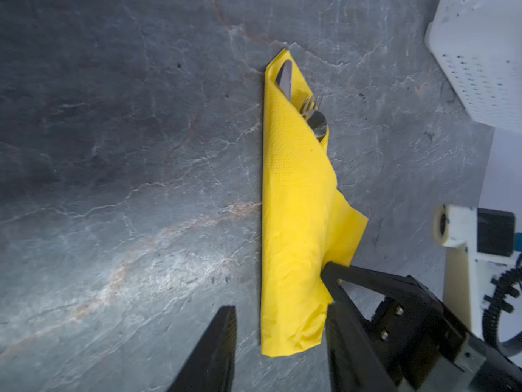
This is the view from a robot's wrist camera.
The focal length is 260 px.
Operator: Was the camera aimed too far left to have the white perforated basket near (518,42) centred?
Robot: Yes
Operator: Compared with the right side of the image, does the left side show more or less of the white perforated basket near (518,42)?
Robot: Less
